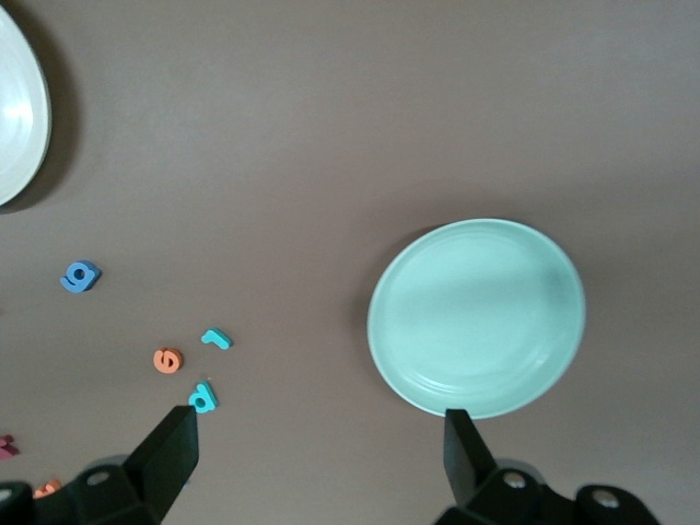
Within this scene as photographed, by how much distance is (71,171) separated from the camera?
385mm

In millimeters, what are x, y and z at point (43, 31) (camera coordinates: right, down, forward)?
(-262, -197, 355)

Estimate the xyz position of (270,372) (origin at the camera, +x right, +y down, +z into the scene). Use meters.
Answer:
(-0.084, 0.111, 0.433)

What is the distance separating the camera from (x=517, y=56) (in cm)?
35.2

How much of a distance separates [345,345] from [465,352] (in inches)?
4.71

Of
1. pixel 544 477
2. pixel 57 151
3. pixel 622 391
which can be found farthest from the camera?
pixel 544 477

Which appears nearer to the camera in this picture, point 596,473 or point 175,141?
point 175,141

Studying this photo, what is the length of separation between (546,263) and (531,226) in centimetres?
3.6

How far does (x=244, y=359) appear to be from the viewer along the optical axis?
0.430m

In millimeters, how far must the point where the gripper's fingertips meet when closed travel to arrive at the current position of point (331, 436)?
315

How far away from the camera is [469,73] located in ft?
1.171

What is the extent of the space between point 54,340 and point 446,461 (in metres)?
0.440

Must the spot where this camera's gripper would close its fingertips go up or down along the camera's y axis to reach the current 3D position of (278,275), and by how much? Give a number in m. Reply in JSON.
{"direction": "up", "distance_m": 0.049}

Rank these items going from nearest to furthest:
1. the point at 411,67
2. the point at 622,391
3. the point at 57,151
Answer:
the point at 411,67 → the point at 57,151 → the point at 622,391

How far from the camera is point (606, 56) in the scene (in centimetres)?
35.1

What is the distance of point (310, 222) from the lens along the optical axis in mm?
393

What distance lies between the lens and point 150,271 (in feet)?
1.338

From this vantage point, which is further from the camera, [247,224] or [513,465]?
[513,465]

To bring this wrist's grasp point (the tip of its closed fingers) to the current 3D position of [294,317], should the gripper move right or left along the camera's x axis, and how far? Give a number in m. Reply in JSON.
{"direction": "left", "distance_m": 0.046}

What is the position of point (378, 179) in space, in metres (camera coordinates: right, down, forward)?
(0.024, -0.076, 0.381)

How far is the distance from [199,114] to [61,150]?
0.436ft

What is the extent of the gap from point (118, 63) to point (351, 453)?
17.24 inches

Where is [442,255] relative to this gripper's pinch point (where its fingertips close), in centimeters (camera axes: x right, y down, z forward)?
(9.4, -6.8, 22.9)

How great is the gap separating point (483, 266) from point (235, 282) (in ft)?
0.777

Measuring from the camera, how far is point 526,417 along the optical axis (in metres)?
0.440

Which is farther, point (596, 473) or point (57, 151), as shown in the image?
point (596, 473)

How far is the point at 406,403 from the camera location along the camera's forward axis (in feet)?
1.442
